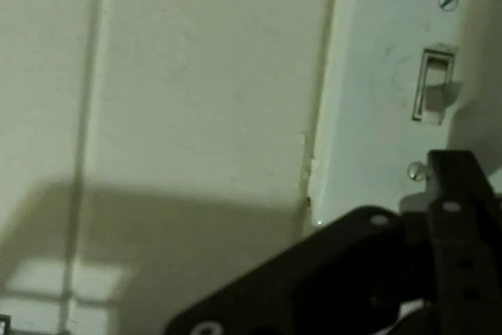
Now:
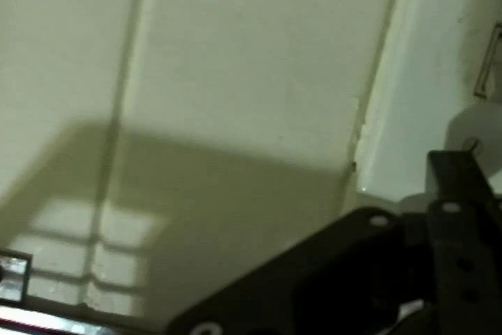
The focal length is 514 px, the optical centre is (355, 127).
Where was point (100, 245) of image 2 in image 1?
[73, 301]
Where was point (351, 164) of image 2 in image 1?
[305, 199]
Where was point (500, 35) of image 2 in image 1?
[429, 60]
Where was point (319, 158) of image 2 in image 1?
[272, 196]
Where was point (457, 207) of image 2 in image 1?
on the gripper
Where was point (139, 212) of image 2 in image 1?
[107, 265]
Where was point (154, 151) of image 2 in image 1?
[116, 204]
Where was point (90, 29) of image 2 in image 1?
[50, 96]
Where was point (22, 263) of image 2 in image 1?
[0, 325]
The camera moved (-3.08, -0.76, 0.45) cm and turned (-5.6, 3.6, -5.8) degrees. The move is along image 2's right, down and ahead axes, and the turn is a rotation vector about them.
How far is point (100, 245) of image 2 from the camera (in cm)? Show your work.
Match in image 1: (73, 301)
Lens distortion: small
Corrected for the turn = (73, 301) rotated by (5.6, -3.6, 5.8) degrees = (23, 221)
Shift in x = 23 - 100 = -77 px
Pixels from centre = 23 - 355 = -332 px
Depth = (focal length · move right - pixels from centre · move ahead) / shift = (514 · (-3.08) - (-332) · 0.45) / (-77) = (-1583.12 - (-149.4)) / (-77) = -1433.72 / (-77) = 18.6 cm
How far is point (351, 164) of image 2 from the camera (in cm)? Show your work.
Match in image 1: (305, 199)
Lens distortion: small
Corrected for the turn = (305, 199) rotated by (5.6, -3.6, 5.8) degrees = (268, 142)
Shift in x = 268 - 351 = -83 px
Pixels from centre = 268 - 355 = -87 px
Depth = (focal length · move right - pixels from centre · move ahead) / shift = (514 · (-3.08) - (-87) · 0.45) / (-83) = (-1583.12 - (-39.15)) / (-83) = -1543.97 / (-83) = 18.6 cm
